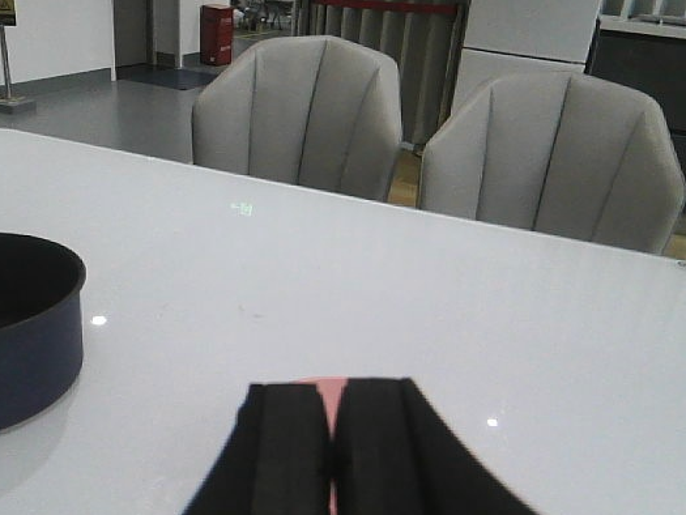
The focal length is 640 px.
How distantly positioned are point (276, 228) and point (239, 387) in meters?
0.34

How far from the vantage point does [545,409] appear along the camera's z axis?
1.770 ft

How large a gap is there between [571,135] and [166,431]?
1072 millimetres

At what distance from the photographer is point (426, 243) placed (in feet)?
2.74

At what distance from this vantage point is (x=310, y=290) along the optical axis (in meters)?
0.68

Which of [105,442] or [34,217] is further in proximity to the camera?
[34,217]

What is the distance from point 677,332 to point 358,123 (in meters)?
0.84

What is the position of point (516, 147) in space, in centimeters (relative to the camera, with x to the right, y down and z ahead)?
(34.8, -22.1, 130.9)

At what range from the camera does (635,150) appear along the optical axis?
3.982 ft

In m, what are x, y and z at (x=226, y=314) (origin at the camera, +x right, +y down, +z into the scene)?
(-0.113, 0.055, 0.619)

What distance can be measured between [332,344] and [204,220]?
1.048ft

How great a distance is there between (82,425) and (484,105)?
41.27 inches

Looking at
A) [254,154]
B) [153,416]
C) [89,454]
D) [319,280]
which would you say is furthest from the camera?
[254,154]

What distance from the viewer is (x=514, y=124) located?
1.30 meters

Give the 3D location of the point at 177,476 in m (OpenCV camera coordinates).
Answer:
(-0.110, 0.145, 0.425)

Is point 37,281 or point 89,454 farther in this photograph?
point 37,281

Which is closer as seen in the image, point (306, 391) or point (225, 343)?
point (306, 391)

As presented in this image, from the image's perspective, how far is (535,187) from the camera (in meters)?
1.32

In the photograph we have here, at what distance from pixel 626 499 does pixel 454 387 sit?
150mm

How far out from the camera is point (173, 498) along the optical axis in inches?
16.06

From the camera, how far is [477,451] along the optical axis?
1.582ft

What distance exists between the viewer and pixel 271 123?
1.46 metres

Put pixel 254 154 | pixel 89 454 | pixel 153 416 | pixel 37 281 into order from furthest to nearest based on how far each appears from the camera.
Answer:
pixel 254 154 > pixel 37 281 > pixel 153 416 > pixel 89 454
